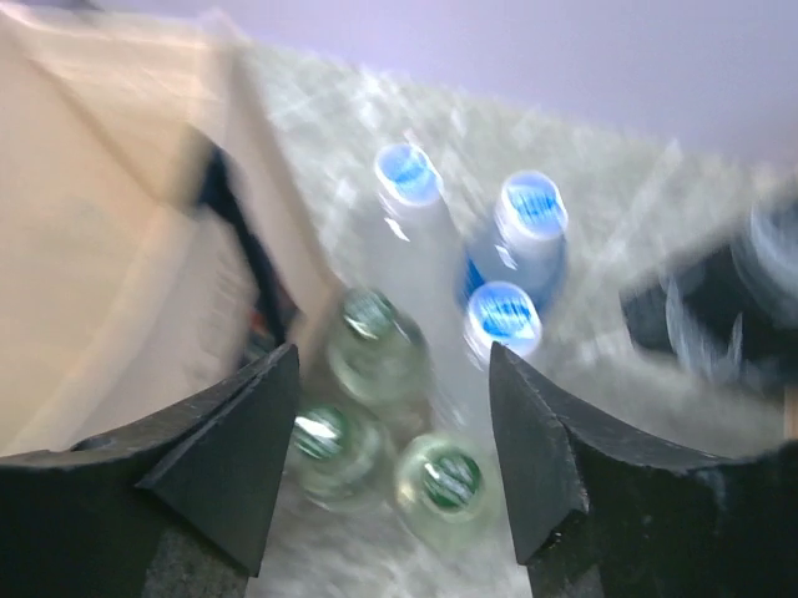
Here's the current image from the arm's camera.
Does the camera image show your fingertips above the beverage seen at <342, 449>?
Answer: Yes.
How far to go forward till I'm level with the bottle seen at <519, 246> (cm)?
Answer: It's 10.4 centimeters.
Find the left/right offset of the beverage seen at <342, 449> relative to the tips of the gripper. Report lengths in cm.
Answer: Something like 2.7 centimeters left.
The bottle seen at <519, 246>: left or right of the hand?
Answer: I'm going with right.
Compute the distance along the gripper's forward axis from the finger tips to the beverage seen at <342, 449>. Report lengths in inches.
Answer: About 0.5 inches.
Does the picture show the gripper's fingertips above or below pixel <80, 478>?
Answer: In the picture, the gripper's fingertips are above pixel <80, 478>.
